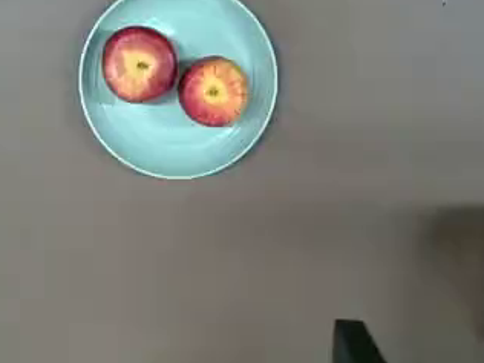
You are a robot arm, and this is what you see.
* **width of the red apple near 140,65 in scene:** 7 cm
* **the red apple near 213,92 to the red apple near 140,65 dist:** 7 cm
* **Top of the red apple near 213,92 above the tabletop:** 7 cm
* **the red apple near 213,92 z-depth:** 55 cm
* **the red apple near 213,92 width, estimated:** 6 cm
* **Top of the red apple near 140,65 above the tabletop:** 8 cm
